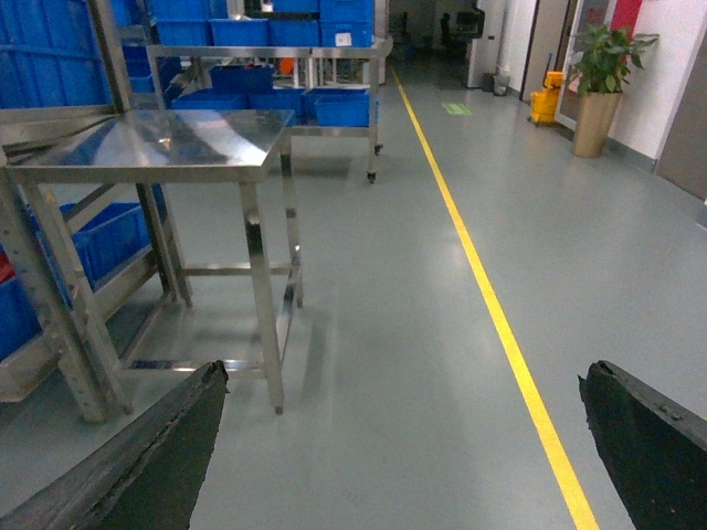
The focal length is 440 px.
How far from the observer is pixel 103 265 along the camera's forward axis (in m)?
1.509

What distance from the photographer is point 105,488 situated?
0.207 feet

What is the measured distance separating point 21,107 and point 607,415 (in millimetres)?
1503

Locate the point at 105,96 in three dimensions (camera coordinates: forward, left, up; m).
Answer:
(1.452, 0.841, 0.586)

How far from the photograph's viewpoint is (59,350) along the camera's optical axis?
3.774ft

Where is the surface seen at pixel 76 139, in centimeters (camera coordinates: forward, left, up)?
(113.2, 73.0, 34.6)

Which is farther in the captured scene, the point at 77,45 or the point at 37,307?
the point at 77,45

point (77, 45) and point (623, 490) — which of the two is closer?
point (623, 490)

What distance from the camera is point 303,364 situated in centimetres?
154.9

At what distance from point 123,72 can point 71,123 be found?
332 millimetres

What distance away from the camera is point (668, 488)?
0.077 meters

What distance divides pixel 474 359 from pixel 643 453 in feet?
5.120

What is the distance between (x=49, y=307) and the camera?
1.079 metres

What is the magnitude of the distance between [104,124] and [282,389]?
93.4 cm

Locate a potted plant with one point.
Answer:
(602, 77)

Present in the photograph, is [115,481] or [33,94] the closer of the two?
[115,481]

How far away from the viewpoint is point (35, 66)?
1164mm

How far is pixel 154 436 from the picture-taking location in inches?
2.89
